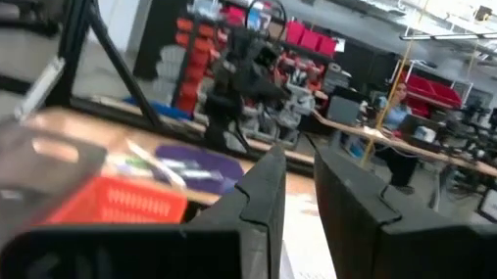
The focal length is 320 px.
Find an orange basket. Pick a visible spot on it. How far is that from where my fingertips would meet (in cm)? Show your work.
Where the fingertips would meet: pixel (297, 157), depth ≈ 10.9 cm
Orange basket: pixel (112, 200), depth ≈ 39.5 cm
Forward = object depth - fingertip depth = 39.5 - 10.9 = 28.6 cm
Right of the fingertips ≈ -20.5 cm
Down from the fingertips ≈ 10.3 cm
Total distance = √(forward² + right² + down²) = √(28.6² + (-20.5)² + 10.3²) = 36.7 cm
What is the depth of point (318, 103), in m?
2.539
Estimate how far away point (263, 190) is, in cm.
7.1
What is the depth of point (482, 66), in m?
5.067
